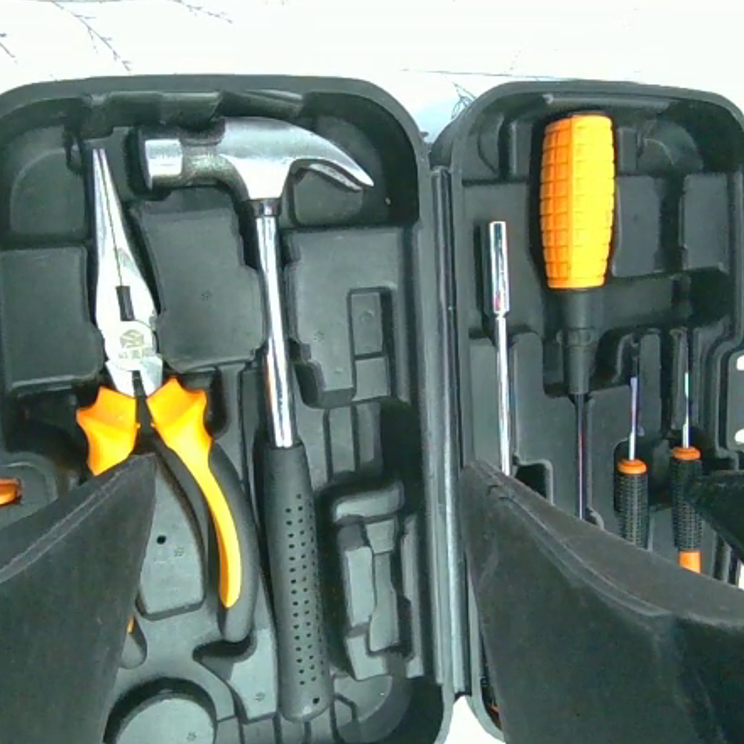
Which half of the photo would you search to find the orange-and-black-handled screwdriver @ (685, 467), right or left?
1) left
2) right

2

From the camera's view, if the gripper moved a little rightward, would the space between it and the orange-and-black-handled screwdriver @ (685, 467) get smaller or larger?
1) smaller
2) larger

1

